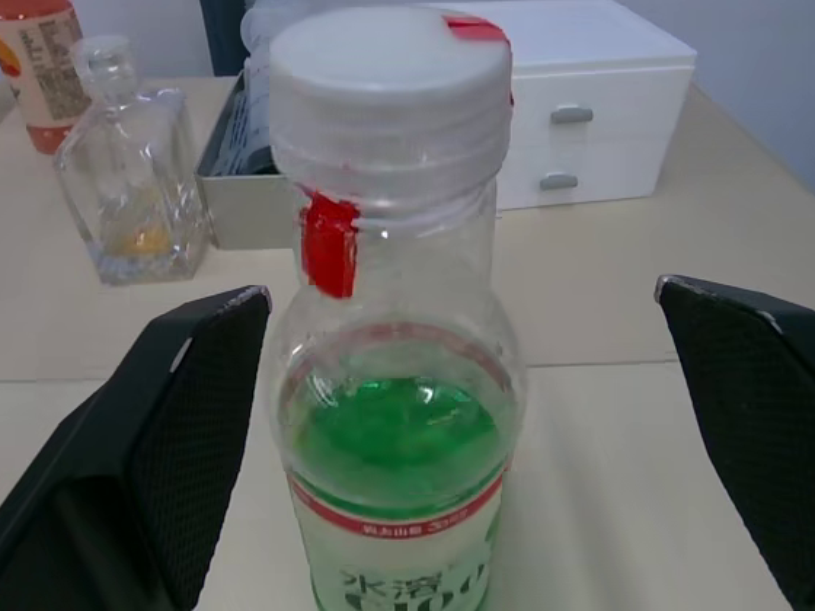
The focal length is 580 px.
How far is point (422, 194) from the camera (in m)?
0.081
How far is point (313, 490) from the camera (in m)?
0.126
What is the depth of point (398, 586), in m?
0.142
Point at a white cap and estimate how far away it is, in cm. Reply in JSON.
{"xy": [390, 109], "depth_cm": 7.0}
